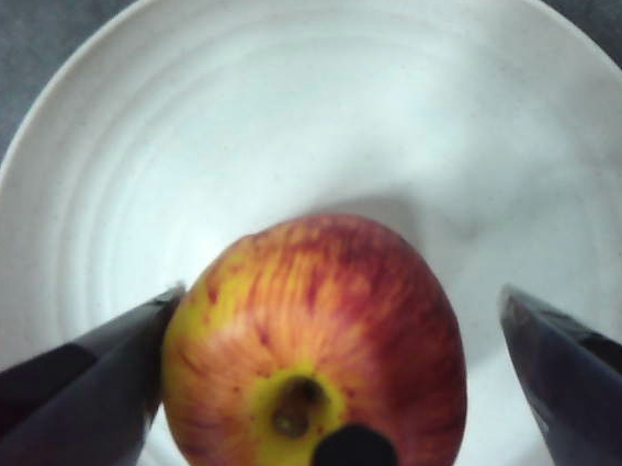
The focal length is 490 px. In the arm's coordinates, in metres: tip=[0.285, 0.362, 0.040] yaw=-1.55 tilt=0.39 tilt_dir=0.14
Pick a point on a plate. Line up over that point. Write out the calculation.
Plate: at (315, 75)
Where the gripper would land: (346, 299)
Error right in the picture ≈ -0.012 m
Error up in the picture ≈ 0.065 m
Picture right, in the arm's axes = (cos(yaw), sin(yaw)) = (cos(-1.55), sin(-1.55)) = (0.021, -1.000)
Picture up, in the arm's axes = (-sin(yaw), cos(yaw)) = (1.000, 0.021)
Move = error right × picture right + error up × picture up = -0.012 × (0.021, -1.000) + 0.065 × (1.000, 0.021) = (0.065, 0.013) m
New position = tip + move = (0.285, 0.362) + (0.065, 0.013) = (0.350, 0.375) m
Length of the move = √(0.065² + 0.013²) = 0.066 m
Lined up already (within 0.02 m)? 0.066 ≥ 0.02, so no
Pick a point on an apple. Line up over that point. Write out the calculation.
Apple: at (315, 338)
Where the gripper would land: (346, 299)
Error right in the picture ≈ -0.004 m
Error up in the picture ≈ 0.000 m
Picture right, in the arm's axes = (cos(yaw), sin(yaw)) = (cos(-1.55), sin(-1.55)) = (0.021, -1.000)
Picture up, in the arm's axes = (-sin(yaw), cos(yaw)) = (1.000, 0.021)
Move = error right × picture right + error up × picture up = -0.004 × (0.021, -1.000) + 0.000 × (1.000, 0.021) = (0.000, 0.004) m
New position = tip + move = (0.285, 0.362) + (0.000, 0.004) = (0.285, 0.366) m
Length of the move = √(0.000² + 0.004²) = 0.004 m
Lined up already (within 0.02 m)? 0.004 < 0.02, so yes
